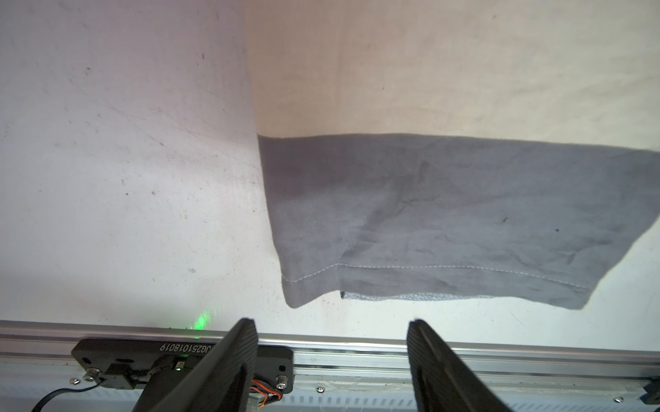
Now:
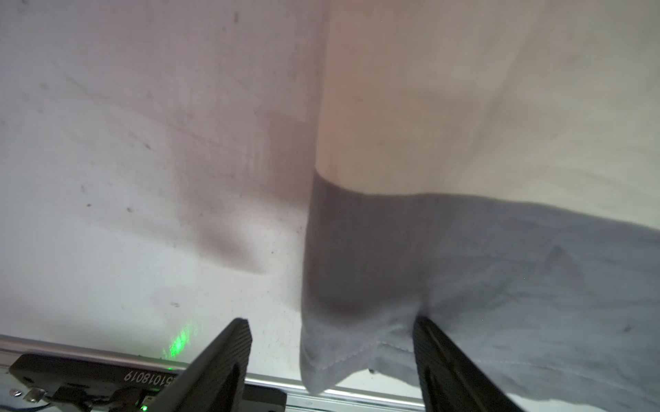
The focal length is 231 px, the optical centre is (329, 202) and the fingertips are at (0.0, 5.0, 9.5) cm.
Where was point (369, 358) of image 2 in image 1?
[334, 280]
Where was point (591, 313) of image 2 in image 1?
[469, 209]
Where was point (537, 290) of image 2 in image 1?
[421, 195]
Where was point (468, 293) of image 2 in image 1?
[380, 207]
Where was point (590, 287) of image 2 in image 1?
[457, 188]
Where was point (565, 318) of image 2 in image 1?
[452, 215]
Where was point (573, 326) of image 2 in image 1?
[464, 223]
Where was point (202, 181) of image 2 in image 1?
[198, 162]
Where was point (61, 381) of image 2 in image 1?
[112, 357]
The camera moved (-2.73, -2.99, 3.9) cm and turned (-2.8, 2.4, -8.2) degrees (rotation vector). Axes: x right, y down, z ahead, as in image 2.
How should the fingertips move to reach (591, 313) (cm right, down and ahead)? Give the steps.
In image 1: (469, 209)
Lens distortion: small
Corrected for the turn = (469, 209) rotated by (2.8, -2.4, 8.2) degrees = (454, 216)
Disparity in x = 454 − 591 = -137 px
Pixels from centre = 454 − 329 = 125 px
Depth = (focal length × move right − pixels from centre × move ahead) ÷ disparity = (231 × (-2.73) − 125 × 3.9) ÷ (-137) = (-630.63 − 487.5) ÷ (-137) = -1118.13 ÷ (-137) = 8.2 cm
Right of the camera ≈ 9.3 cm
Down from the camera ≈ 3.7 cm
From the fingertips = (right, down, depth) − fingertips = (9.3, 3.7, 8.2) − (0.0, 5.0, 9.5) = (9.3, -1.3, -1.3) cm
Between the fingers? no
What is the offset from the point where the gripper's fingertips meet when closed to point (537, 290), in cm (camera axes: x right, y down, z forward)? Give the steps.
In image 1: (421, 195)
Lens distortion: small
Corrected for the turn = (421, 195) rotated by (2.8, -2.4, 8.2) degrees = (411, 196)
Disparity in x = 411 − 537 = -126 px
Pixels from centre = 411 − 329 = 82 px
Depth = (focal length × move right − pixels from centre × move ahead) ÷ disparity = (231 × (-2.73) − 82 × 3.9) ÷ (-126) = (-630.63 − 319.8) ÷ (-126) = -950.43 ÷ (-126) = 7.5 cm
Right of the camera ≈ 6.8 cm
Down from the camera ≈ 2.7 cm
From the fingertips = (right, down, depth) − fingertips = (6.8, 2.7, 7.5) − (0.0, 5.0, 9.5) = (6.8, -2.3, -2.0) cm
Between the fingers? no
